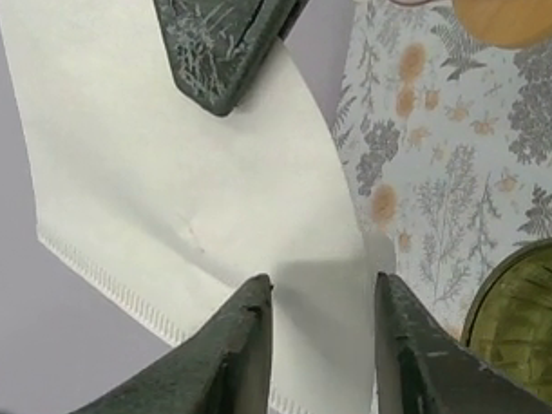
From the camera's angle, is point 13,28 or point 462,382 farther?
point 13,28

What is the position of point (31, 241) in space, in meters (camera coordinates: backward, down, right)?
(-0.675, 0.032, -0.225)

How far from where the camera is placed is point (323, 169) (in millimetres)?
142

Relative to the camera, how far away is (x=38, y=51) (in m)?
0.162

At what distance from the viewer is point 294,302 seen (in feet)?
0.505

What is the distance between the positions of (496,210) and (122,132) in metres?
0.477

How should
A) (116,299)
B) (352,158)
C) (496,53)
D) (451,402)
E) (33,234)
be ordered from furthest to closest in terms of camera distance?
(352,158) > (33,234) > (496,53) > (116,299) > (451,402)

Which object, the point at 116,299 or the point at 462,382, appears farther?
the point at 116,299

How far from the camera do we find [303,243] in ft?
0.488

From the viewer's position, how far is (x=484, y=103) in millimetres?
614

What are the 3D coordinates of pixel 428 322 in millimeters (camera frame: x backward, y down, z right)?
(-112, 19, 24)

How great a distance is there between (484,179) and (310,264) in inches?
19.11

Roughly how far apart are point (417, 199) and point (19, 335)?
39.3 centimetres

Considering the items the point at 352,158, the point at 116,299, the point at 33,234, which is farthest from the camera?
the point at 352,158

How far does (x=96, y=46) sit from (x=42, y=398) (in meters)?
0.606

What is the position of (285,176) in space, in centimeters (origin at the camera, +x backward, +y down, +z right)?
(-14.6, -0.6, 0.2)

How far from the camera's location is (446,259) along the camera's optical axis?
0.627 meters

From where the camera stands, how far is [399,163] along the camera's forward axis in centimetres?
70.4

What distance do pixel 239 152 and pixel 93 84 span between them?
0.037 m

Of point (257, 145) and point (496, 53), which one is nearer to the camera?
point (257, 145)

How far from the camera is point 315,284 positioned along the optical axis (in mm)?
150

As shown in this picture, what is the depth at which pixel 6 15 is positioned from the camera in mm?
162

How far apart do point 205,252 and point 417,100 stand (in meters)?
0.566
